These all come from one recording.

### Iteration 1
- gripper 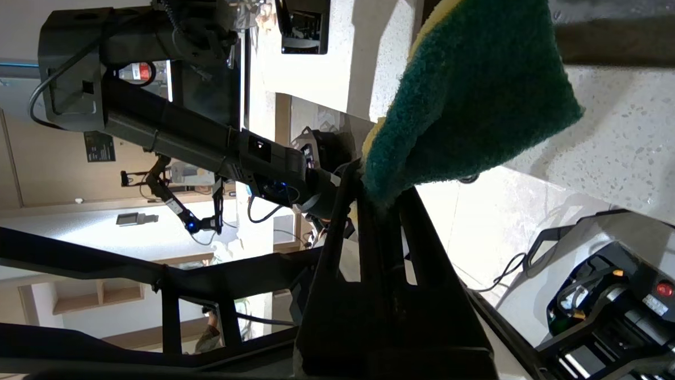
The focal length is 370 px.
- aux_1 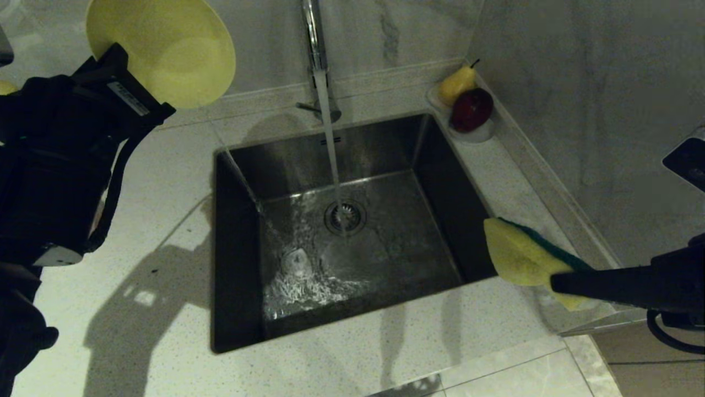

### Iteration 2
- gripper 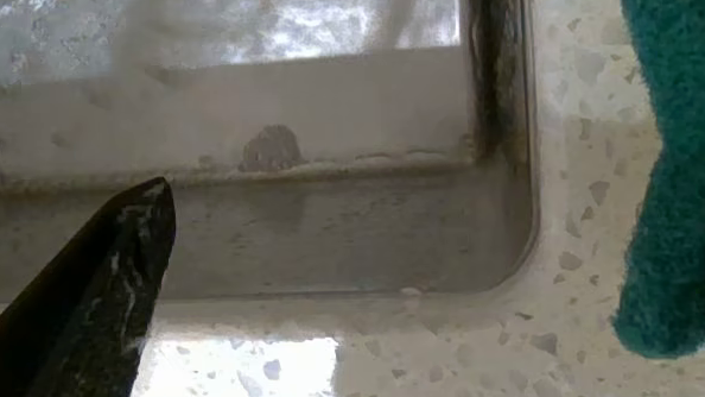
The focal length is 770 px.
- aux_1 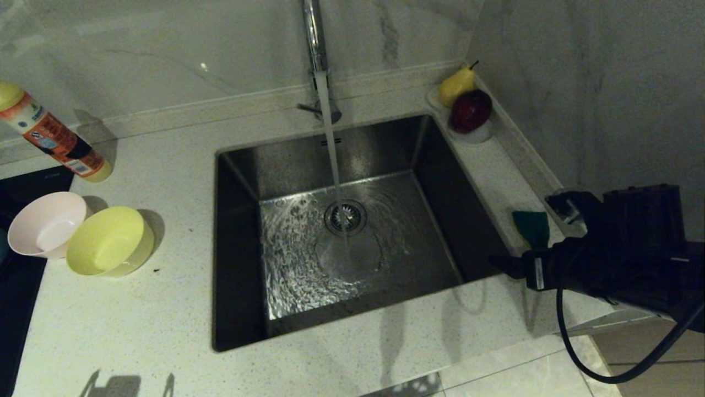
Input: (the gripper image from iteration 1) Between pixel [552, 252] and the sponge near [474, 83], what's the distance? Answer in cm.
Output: around 103.3 cm
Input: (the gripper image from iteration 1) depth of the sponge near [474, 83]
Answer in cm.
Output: around 10.8 cm
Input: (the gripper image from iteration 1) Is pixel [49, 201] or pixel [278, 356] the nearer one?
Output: pixel [278, 356]
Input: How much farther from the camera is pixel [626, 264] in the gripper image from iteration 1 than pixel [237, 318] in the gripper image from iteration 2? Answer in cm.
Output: 66.9 cm
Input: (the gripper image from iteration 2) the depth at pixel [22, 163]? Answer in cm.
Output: around 39.4 cm
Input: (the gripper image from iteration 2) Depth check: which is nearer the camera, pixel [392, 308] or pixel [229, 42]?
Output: pixel [392, 308]
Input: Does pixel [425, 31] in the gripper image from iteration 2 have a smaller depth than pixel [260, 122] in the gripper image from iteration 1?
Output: yes
